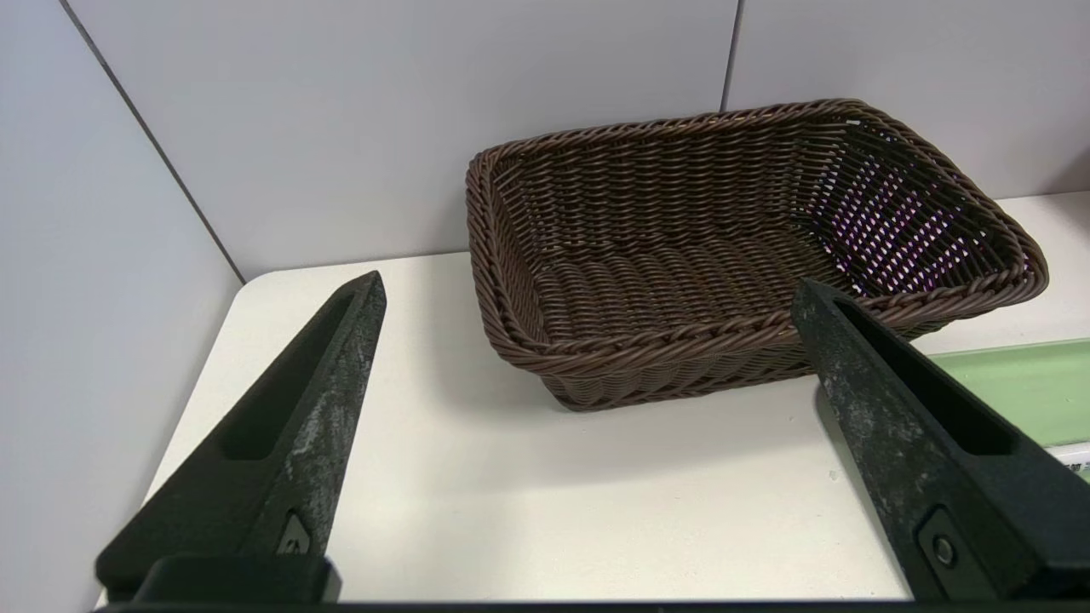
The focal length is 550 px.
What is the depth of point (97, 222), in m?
0.324
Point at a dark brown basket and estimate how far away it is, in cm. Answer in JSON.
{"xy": [682, 340], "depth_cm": 25.8}
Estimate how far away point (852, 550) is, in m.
0.281
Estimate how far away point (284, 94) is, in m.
0.363
